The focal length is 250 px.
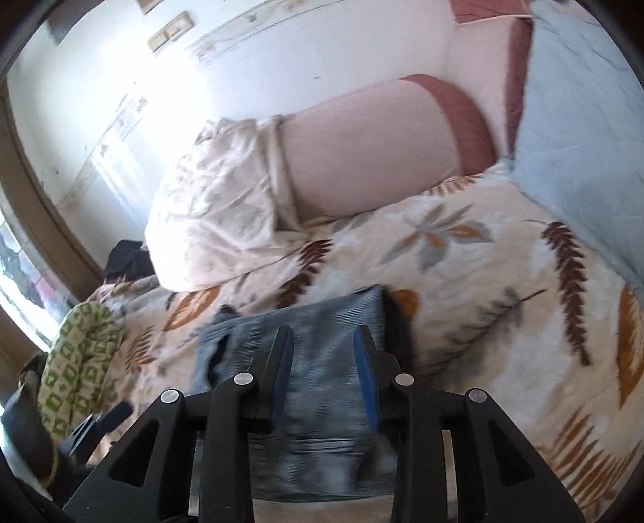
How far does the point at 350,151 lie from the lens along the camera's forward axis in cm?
42.4

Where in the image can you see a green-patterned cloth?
(81, 362)

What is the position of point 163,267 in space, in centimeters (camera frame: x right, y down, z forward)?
(-36.3, -0.3, 49.3)

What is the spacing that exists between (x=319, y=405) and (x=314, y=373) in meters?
0.024

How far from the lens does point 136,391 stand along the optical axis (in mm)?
336

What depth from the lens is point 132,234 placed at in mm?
909

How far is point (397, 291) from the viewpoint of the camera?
29.3 centimetres

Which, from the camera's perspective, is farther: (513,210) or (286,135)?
(286,135)

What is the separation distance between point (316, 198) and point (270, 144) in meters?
0.148

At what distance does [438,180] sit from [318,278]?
0.302 metres

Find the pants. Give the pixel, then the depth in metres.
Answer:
(322, 386), 0.155 metres

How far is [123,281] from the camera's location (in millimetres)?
596

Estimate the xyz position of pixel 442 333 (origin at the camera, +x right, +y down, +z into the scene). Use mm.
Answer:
(126, 67, 228)

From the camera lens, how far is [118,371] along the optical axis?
399mm

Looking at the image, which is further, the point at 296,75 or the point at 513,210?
the point at 296,75

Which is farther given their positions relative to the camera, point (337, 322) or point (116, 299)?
point (116, 299)

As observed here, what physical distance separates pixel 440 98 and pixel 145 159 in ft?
3.078

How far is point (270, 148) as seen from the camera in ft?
1.470

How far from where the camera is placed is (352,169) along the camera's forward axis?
43.4cm

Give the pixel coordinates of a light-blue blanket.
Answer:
(584, 133)
